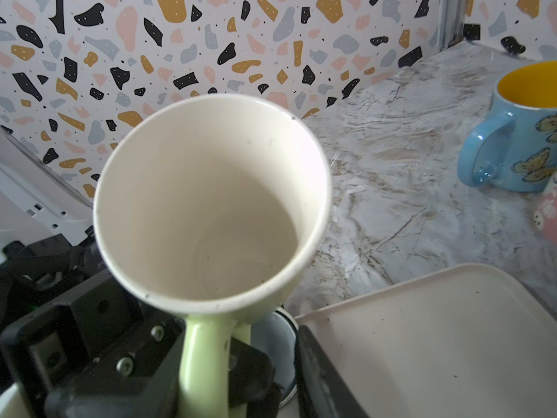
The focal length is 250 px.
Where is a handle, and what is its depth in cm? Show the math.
Pixel: (204, 354)
Endpoints: (179, 368), (229, 369)
Apparent size = sqrt((229 - 179)**2 + (369 - 368)**2) = 50 px
Real size ~ 1.4 cm
Distance from the camera = focal length * real size / apparent size = 250 * 1.4 / 50 = 7.0 cm
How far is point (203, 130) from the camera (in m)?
0.112
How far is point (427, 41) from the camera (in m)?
0.595
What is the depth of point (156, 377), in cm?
6.9
